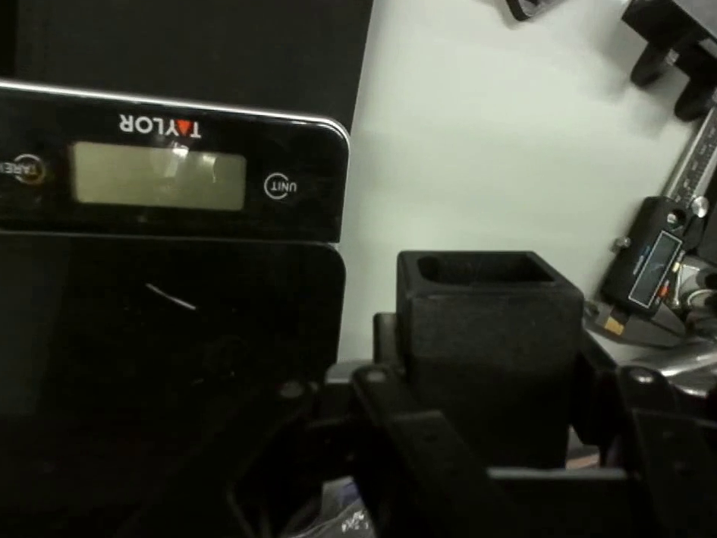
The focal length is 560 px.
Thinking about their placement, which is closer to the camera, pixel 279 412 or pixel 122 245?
pixel 279 412

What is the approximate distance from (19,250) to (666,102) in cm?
30.8

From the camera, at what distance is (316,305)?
9.06 inches

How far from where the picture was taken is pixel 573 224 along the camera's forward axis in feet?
0.968

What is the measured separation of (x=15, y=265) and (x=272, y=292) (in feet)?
0.300

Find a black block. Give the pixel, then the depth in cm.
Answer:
(489, 322), 13.4 cm

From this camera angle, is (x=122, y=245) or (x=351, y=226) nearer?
(x=122, y=245)

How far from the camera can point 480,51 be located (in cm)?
26.7

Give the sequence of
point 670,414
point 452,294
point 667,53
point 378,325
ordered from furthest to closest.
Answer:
point 667,53, point 378,325, point 452,294, point 670,414

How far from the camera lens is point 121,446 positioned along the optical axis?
0.231 metres

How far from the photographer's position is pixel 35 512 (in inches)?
9.15

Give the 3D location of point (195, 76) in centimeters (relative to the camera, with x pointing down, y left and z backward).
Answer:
(-7.5, 6.3, -21.8)

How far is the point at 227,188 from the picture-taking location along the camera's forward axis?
8.76 inches

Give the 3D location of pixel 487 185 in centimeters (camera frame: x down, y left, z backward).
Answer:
(-4.3, -6.6, -28.2)

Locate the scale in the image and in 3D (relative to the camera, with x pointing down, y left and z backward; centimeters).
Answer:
(136, 297), at (1.1, 8.4, -21.5)

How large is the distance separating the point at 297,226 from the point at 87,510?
0.485 feet

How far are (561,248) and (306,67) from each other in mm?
163

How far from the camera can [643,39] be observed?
28.1cm

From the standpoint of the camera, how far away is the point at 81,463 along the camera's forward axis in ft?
0.755
